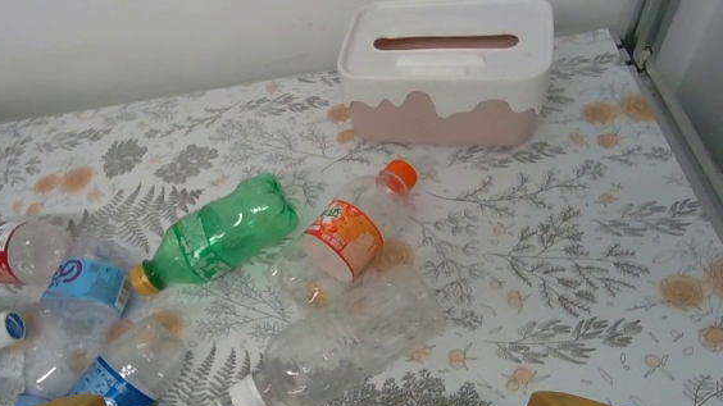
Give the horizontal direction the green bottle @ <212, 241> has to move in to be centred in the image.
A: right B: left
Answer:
A
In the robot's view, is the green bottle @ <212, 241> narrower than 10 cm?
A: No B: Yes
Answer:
B
